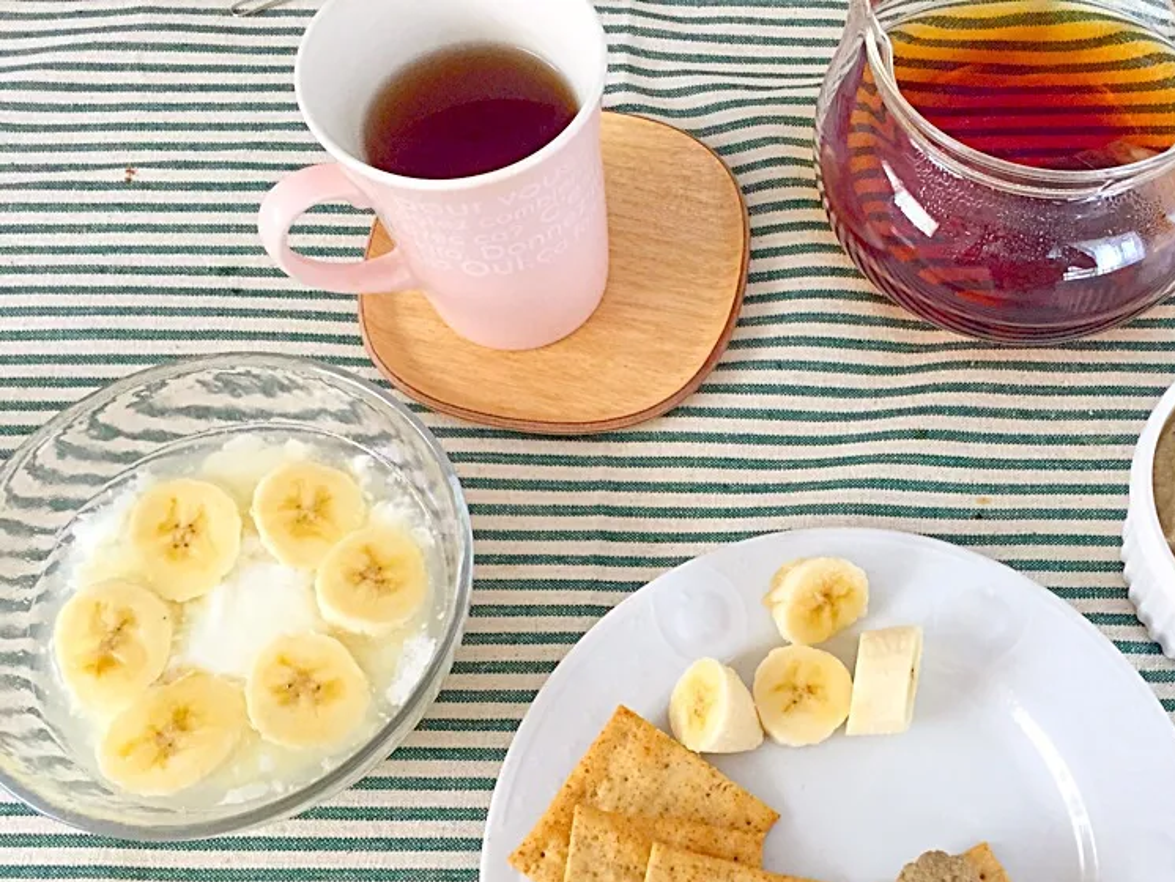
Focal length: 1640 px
Straight-line distance, the wooden round coaster located at (629, 322) to the square cracker located at (635, 791)? Report lengths in centimeters. Number only.
12.3
Estimate depth: the square cracker located at (635, 791). Report lengths in centimeters. Number only.
37.6
Give me the depth of the wooden round coaster. Report lengths in centimeters. Number only.
42.2
